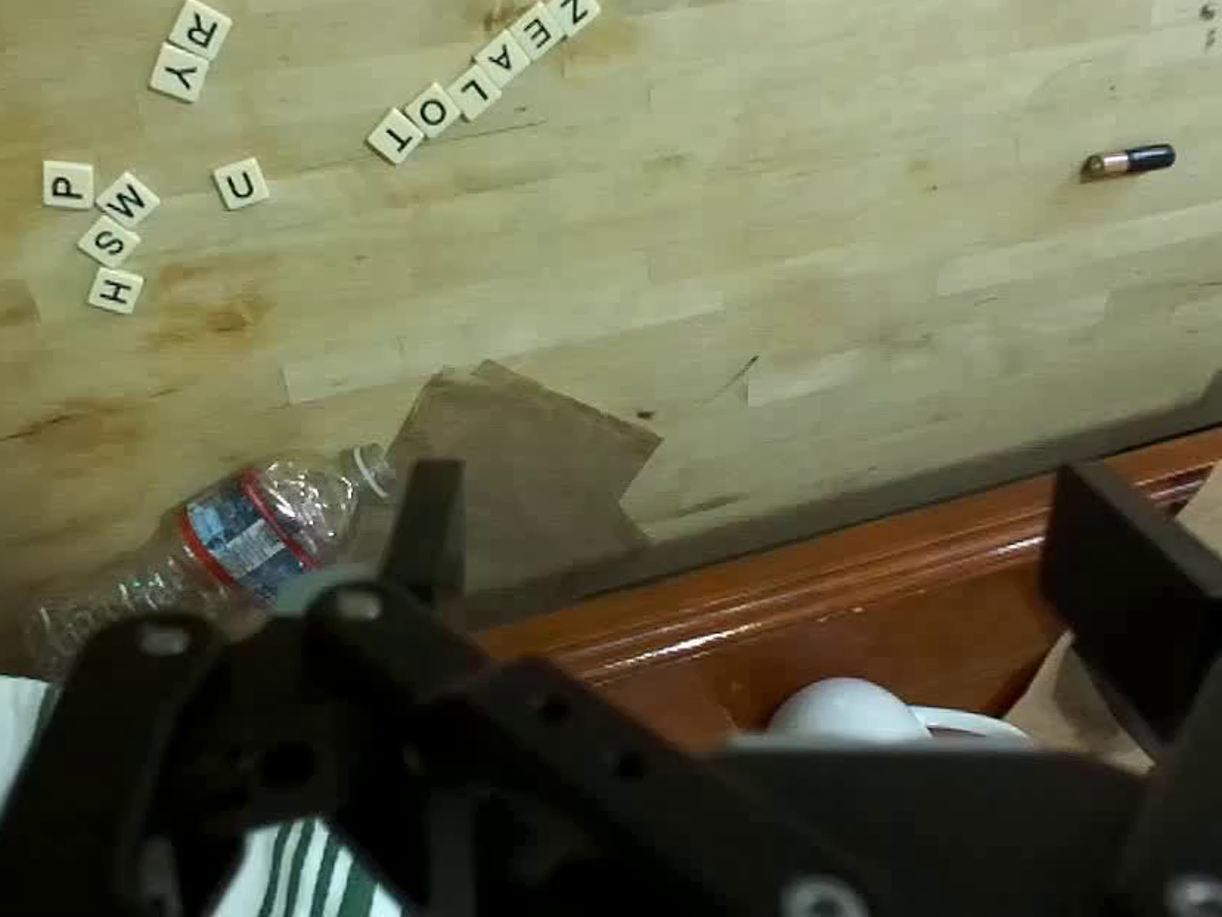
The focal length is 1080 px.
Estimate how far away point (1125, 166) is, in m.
0.611
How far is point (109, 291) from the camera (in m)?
0.476
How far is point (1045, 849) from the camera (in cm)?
8.4
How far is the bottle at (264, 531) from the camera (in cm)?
51.3
